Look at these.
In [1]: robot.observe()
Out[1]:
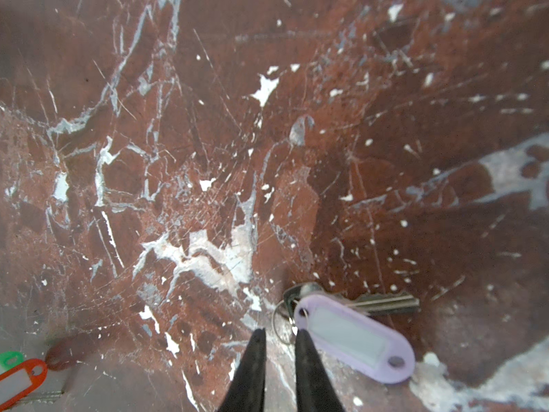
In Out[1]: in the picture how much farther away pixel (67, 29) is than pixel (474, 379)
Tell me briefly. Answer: 56 mm farther.
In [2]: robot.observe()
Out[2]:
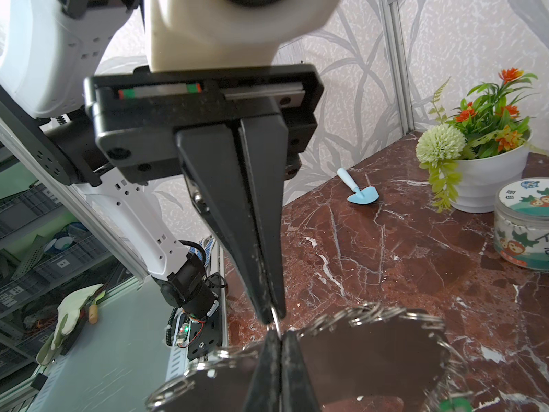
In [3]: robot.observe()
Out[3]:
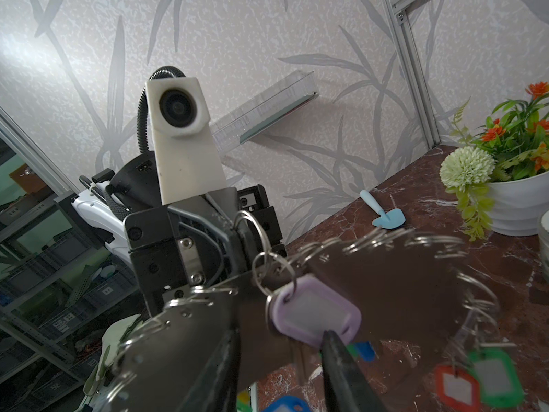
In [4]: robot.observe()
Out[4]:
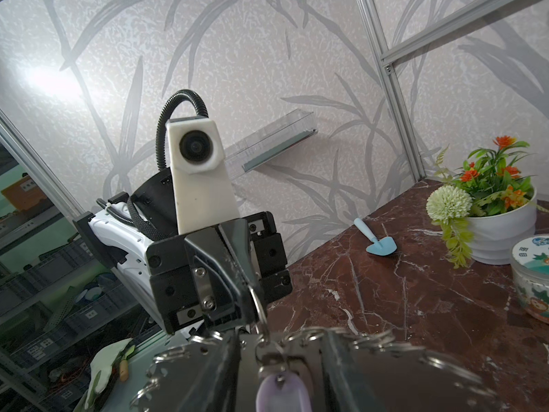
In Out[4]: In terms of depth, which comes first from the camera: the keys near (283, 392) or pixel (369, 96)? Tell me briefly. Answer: The keys near (283, 392) is closer.
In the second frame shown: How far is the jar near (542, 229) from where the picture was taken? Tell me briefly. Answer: Close to 276 mm.
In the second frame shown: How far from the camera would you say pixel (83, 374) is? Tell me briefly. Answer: Approximately 540 mm.
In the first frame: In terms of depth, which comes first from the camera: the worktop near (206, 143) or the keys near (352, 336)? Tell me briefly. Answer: The keys is nearer the lens.
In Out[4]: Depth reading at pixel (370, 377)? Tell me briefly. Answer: About 83 mm.
